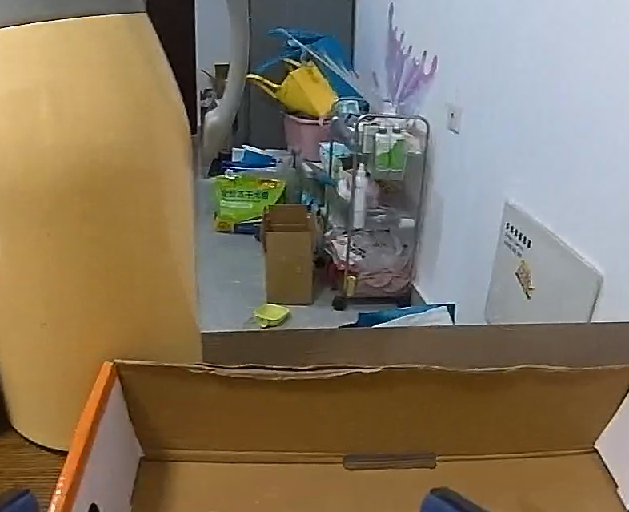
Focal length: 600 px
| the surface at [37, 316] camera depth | 29.9cm |
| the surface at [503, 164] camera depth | 146.9cm |
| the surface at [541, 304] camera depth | 127.0cm |
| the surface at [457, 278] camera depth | 176.6cm |
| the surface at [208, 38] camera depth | 414.6cm |
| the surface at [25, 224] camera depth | 28.0cm |
